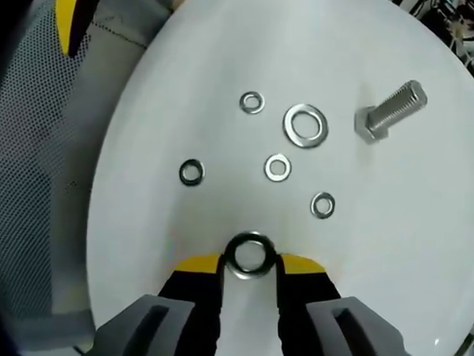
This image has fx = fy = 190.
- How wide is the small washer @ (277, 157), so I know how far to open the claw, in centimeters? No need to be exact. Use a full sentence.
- The breadth of the small washer @ (277, 157) is about 2 cm.
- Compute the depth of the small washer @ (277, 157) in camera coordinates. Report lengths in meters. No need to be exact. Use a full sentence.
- From the lens, the small washer @ (277, 157) is about 0.13 m away.
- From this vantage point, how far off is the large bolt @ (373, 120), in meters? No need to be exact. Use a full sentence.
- The range from the camera to the large bolt @ (373, 120) is 0.11 m.
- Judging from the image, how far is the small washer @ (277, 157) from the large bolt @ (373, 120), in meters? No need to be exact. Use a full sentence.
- The large bolt @ (373, 120) lies at a distance from the small washer @ (277, 157) of about 0.08 m.
